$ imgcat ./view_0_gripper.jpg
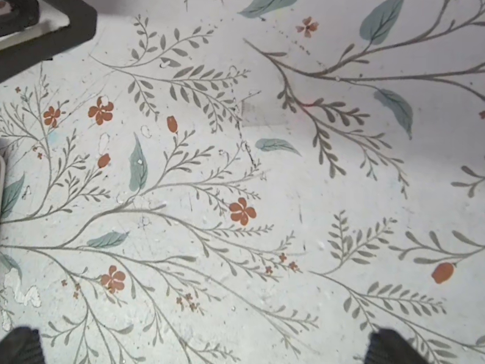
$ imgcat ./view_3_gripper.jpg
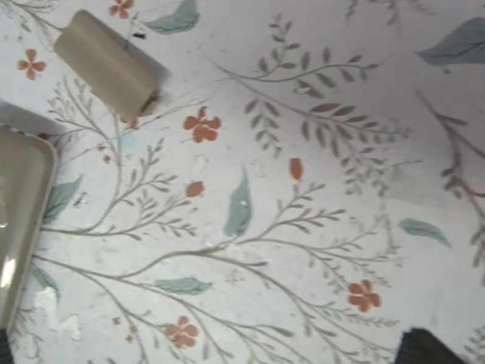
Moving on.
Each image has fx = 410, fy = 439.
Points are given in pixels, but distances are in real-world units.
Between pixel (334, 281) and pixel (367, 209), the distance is 0.04m.
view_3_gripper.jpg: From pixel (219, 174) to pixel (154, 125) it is 0.04m.
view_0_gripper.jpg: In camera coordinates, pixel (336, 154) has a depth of 0.22m.
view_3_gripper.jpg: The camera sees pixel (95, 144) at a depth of 0.20m.
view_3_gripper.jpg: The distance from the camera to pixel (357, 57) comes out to 0.19m.
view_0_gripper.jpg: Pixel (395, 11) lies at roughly 0.21m from the camera.
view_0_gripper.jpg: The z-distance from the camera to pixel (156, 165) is 0.24m.
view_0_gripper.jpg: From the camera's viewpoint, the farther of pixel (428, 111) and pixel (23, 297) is pixel (23, 297).
